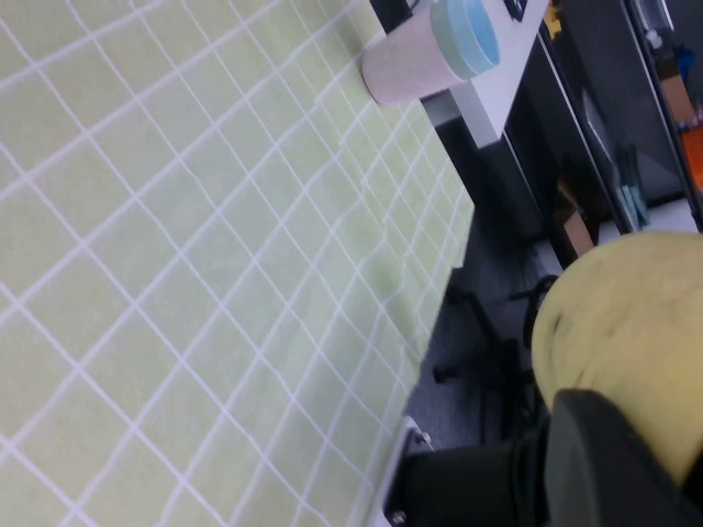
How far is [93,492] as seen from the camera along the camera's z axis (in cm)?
30.0

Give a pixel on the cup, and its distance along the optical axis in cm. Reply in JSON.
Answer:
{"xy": [413, 59], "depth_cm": 61.2}

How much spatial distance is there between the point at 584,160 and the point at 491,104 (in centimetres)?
198.2

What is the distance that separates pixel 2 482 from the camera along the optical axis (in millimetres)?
268

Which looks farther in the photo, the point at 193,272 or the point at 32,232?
the point at 193,272

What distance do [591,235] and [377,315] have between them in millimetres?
2676

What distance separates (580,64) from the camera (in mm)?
2667

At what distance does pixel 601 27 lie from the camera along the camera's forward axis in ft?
8.20

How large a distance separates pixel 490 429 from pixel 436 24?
1.93 metres

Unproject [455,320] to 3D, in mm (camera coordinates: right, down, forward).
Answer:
(349, 170, 2306)

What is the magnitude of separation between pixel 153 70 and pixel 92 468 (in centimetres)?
23.6

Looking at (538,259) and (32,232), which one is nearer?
(32,232)

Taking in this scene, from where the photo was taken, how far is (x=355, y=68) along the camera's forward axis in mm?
640

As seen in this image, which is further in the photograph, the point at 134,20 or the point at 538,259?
the point at 538,259

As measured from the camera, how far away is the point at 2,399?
0.912 feet

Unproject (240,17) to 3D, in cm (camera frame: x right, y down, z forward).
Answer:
(-8.5, -19.0, 50.2)

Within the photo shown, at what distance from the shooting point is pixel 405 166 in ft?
2.22

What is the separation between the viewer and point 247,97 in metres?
0.48
